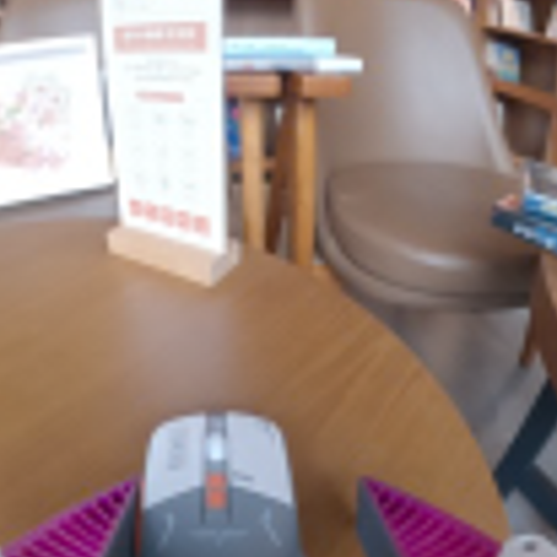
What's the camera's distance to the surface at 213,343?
Its depth is about 11.4 inches.

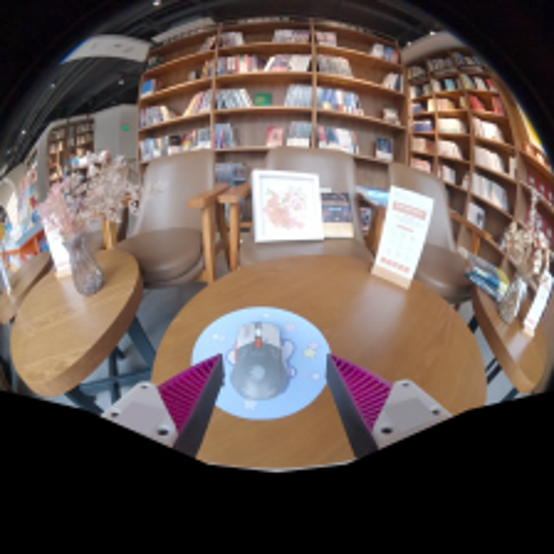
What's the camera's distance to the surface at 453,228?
Its depth is about 81.0 inches.

